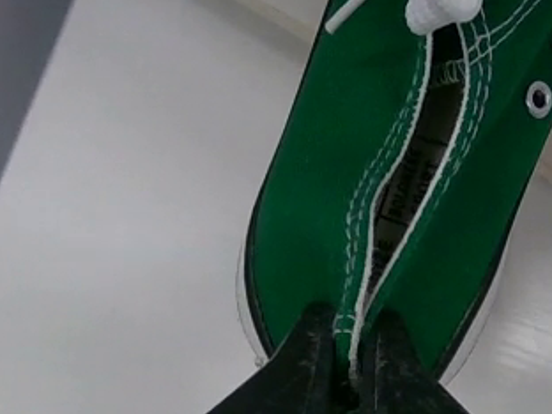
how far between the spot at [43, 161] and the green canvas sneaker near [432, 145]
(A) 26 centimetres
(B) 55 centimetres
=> (A) 26 centimetres
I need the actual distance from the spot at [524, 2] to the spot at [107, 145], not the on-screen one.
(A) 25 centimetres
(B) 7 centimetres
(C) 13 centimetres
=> (A) 25 centimetres
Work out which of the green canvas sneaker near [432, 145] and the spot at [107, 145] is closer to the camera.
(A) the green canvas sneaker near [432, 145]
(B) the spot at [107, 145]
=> (A) the green canvas sneaker near [432, 145]
